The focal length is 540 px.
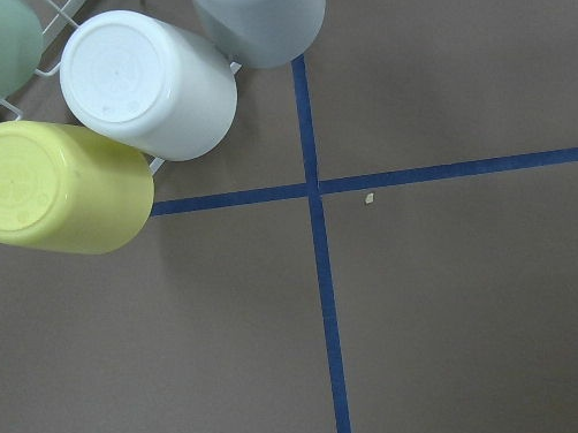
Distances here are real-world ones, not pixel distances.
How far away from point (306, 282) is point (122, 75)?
201 millimetres

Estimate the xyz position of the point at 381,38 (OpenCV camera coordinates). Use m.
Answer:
(0.067, -0.128, 0.380)

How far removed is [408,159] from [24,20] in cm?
25.8

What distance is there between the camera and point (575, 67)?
1.197ft

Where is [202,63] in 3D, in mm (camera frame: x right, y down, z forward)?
(-43, -76, 267)

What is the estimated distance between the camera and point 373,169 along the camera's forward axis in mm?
380

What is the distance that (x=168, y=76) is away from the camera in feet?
0.787

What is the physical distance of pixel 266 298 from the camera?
1.271 feet

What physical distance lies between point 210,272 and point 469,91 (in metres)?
0.226

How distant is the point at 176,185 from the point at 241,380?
149 millimetres

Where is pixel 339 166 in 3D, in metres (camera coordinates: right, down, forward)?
(0.036, -0.036, 0.382)

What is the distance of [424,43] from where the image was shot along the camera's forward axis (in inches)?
14.83

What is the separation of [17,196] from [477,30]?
1.020ft

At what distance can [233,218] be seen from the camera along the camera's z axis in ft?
1.282

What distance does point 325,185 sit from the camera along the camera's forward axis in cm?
38.4

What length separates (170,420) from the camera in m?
0.394

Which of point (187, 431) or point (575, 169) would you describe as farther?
point (187, 431)

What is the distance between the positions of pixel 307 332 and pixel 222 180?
126 millimetres

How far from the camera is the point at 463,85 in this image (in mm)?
373
